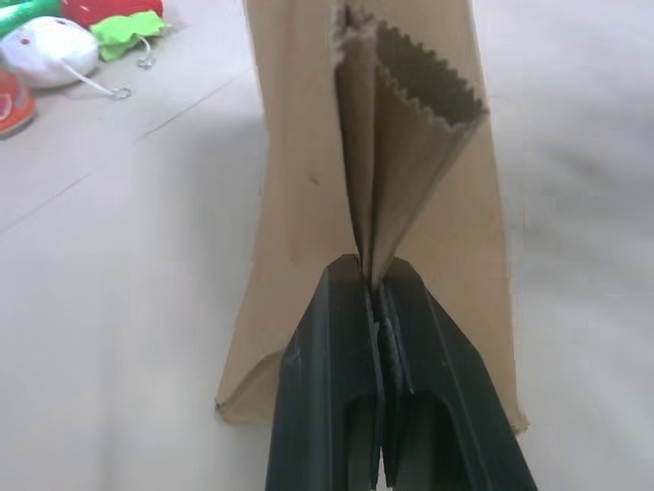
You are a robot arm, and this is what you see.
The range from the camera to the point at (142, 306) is 0.180 m.
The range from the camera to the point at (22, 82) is 0.312 m.
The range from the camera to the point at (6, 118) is 0.290 m.
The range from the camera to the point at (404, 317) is 0.066 m.
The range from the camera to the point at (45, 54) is 0.314 m.
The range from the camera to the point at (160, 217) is 0.219 m.
